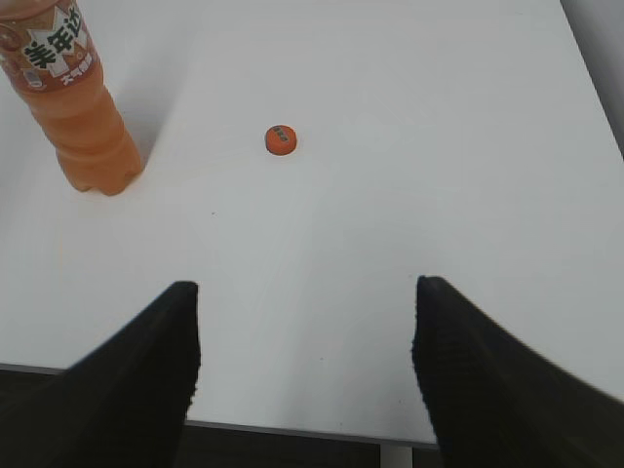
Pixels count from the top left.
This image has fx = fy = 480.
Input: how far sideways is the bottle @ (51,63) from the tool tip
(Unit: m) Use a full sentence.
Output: The horizontal offset in the image from the tool tip to the bottle @ (51,63) is 0.162 meters to the left.
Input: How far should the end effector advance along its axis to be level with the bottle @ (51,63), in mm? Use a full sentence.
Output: The along-axis distance from the fingertips to the bottle @ (51,63) works out to 229 millimeters.
